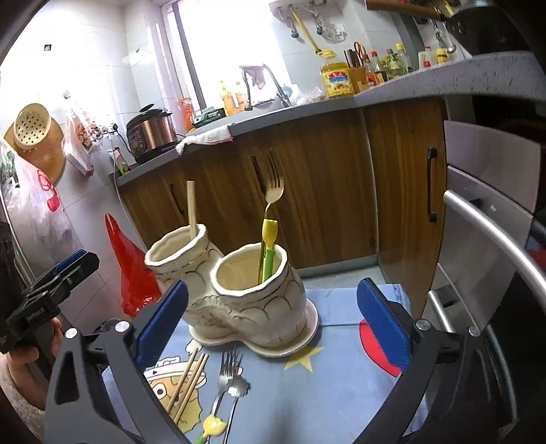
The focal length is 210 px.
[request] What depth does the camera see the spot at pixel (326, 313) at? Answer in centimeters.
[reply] 25.3 cm
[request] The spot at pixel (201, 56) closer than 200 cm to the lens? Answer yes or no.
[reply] yes
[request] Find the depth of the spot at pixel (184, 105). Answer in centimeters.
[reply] 126.6 cm
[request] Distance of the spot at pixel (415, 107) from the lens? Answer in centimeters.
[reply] 28.8 cm
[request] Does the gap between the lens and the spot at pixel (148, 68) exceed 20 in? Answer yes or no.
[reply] yes
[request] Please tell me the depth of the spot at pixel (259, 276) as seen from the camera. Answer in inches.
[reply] 8.8 in
